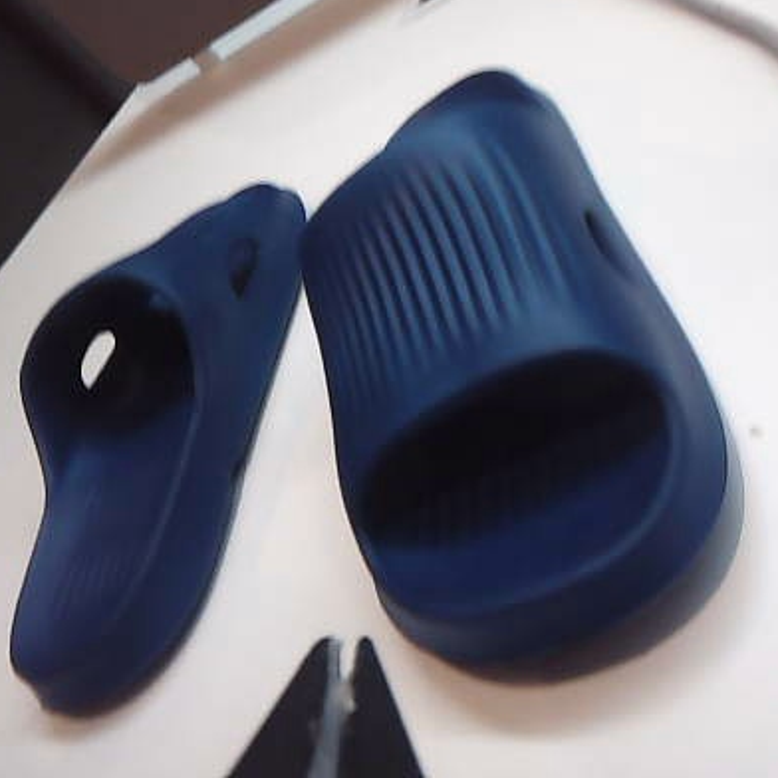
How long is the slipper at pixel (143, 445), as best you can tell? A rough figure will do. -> 231 mm
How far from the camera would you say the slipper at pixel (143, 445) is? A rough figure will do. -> 388 mm
